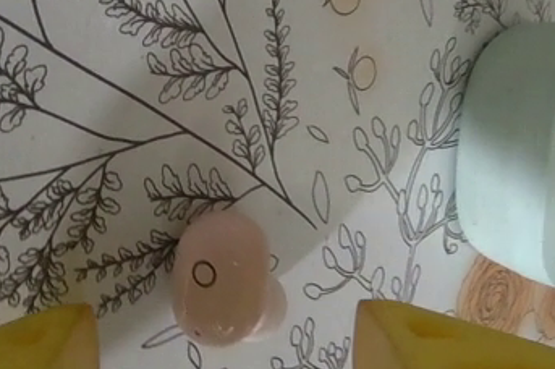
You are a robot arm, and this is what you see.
Give me the width of the pink earbud, please. I need it in centimeters.
1.6 centimetres
Give the depth of the pink earbud relative to the camera.
A) 9.9 centimetres B) 3.6 centimetres C) 6.0 centimetres
A
